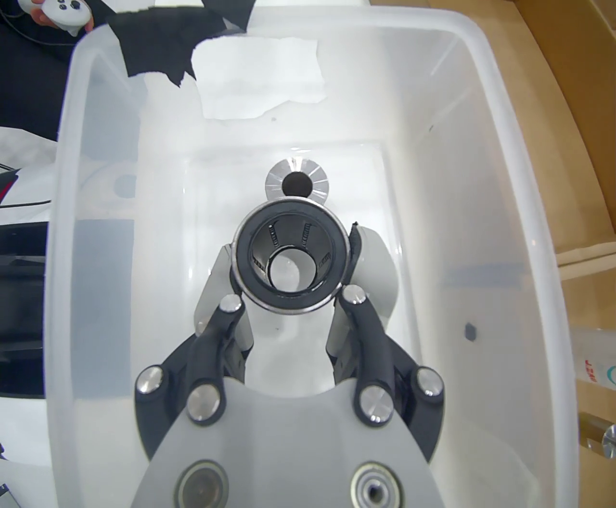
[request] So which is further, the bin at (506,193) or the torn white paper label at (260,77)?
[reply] The torn white paper label
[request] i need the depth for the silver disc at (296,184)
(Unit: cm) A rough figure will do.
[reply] ~14 centimetres
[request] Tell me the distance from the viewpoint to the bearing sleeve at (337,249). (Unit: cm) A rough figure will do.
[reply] ~10 centimetres
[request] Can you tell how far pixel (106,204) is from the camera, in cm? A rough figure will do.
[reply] ~11 centimetres
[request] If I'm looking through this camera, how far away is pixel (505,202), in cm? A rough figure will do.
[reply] ~10 centimetres
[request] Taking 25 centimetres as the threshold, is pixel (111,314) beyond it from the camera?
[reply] No
